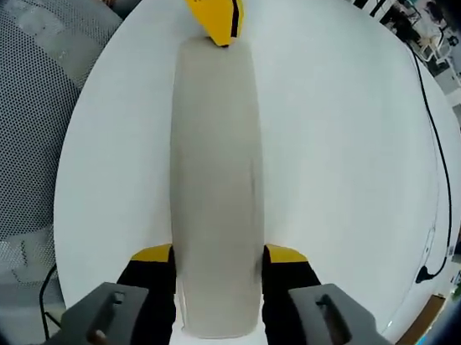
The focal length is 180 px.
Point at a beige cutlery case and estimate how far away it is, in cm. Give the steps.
Location: (216, 182)
Edge pixels: (171, 189), (262, 187)
Size in pixels = √((262 - 171)² + (189 - 187)²) = 91 px
Real size ≈ 5.6 cm
Depth = focal length · real size / size in pixels = 180 · 5.6 / 91 = 11.1 cm
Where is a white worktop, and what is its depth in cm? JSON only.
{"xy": [340, 140], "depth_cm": 13.2}
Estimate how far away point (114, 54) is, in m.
0.156
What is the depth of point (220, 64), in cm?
11.1
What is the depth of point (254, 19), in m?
0.151
